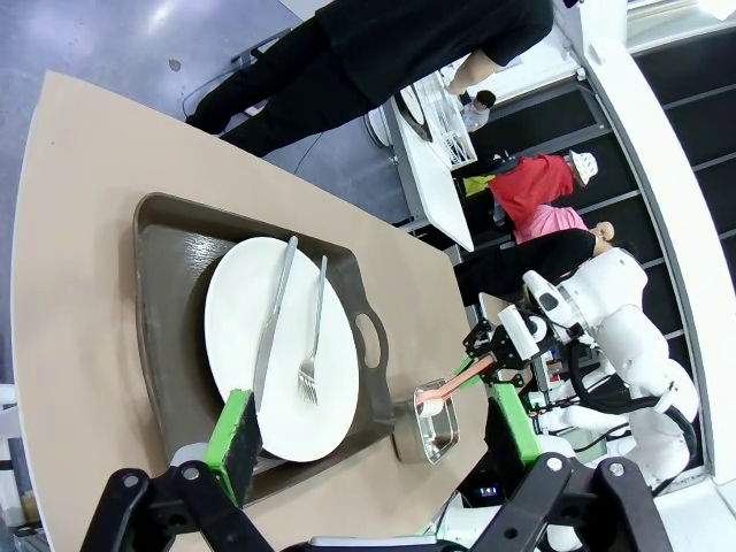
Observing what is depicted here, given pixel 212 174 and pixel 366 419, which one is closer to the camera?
pixel 212 174

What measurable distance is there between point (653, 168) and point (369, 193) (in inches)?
105.92

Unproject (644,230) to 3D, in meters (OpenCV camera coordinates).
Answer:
(2.599, -0.485, 3.296)

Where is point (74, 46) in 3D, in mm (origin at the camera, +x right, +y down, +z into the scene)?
(-1129, -909, 1134)

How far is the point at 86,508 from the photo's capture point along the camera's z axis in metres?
0.219

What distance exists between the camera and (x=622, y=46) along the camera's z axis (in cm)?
326.0

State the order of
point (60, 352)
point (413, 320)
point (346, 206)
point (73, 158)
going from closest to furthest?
point (60, 352), point (73, 158), point (346, 206), point (413, 320)

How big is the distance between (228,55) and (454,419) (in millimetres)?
2192

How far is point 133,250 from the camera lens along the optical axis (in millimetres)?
314

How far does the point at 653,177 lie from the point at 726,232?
2.920 ft

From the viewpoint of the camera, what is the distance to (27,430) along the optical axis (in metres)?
0.202

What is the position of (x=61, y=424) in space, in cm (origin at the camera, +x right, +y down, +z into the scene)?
(-21.8, 10.2, 22.9)

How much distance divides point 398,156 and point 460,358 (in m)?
0.674

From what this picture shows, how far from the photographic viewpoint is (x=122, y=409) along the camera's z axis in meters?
0.279

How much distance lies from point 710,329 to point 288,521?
3.971 metres

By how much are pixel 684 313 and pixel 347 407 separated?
387.2cm

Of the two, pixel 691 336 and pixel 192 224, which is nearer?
pixel 192 224

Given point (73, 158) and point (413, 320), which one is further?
point (413, 320)

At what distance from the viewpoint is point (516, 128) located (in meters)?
3.962

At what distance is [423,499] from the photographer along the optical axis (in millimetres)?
657

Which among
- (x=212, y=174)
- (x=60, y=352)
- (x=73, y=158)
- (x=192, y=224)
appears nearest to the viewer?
(x=60, y=352)

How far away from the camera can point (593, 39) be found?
327.4cm

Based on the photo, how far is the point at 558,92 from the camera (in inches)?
146.47
